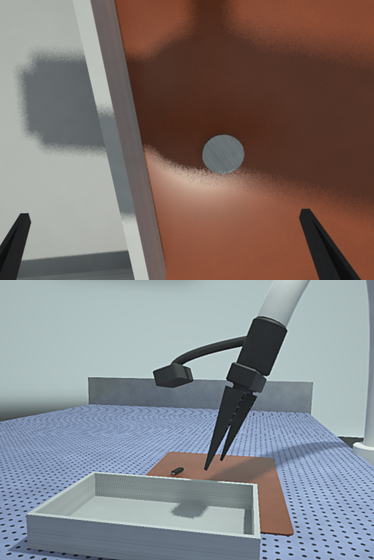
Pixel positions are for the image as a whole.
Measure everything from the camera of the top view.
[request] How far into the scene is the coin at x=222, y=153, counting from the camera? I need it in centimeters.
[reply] Around 18.3 centimeters.
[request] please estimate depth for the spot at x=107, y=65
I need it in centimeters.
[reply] Around 14.0 centimeters.
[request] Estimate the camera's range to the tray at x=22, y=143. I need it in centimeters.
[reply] Approximately 18.3 centimeters.
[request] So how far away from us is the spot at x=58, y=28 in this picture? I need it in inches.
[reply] I'd estimate 6.6 inches.
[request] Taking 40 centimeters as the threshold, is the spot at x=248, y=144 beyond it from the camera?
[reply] no
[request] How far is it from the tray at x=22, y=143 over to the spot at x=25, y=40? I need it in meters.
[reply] Roughly 0.047 meters.
